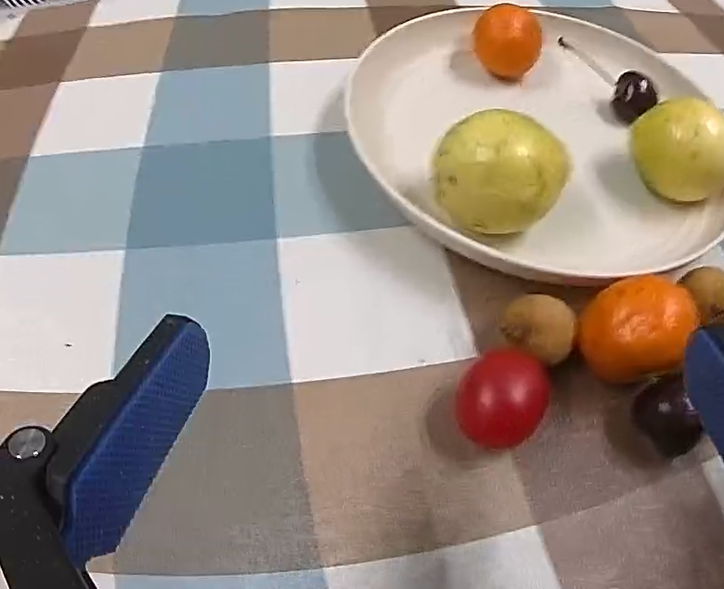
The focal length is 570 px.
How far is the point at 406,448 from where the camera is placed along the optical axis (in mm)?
183

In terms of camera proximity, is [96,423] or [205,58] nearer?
[96,423]

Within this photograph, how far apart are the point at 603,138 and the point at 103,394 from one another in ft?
0.860

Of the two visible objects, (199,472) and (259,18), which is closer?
(199,472)

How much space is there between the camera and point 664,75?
0.896 ft

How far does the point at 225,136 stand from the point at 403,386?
5.97 inches

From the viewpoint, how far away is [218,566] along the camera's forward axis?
158 mm

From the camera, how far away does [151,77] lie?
0.292 metres

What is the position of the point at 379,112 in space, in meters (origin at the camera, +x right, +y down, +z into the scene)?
(0.007, -0.086, 0.263)

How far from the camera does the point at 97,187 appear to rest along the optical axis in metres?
0.243

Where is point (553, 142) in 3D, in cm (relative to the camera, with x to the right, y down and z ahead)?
(7.2, -5.6, 20.0)

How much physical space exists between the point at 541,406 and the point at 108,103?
0.853ft

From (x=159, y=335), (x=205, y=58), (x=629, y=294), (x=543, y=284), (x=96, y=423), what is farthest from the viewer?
(x=205, y=58)

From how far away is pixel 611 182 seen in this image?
24.9 centimetres

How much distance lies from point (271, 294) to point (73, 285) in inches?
3.27

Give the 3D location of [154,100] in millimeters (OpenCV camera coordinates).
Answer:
(-114, -97, 280)

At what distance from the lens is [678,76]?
0.877 ft

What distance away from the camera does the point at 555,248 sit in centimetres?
22.6

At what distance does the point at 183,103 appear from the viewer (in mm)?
279

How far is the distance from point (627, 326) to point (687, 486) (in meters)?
0.066

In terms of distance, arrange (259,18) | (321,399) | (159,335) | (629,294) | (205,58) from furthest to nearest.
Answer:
1. (259,18)
2. (205,58)
3. (321,399)
4. (629,294)
5. (159,335)

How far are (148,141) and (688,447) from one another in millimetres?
265
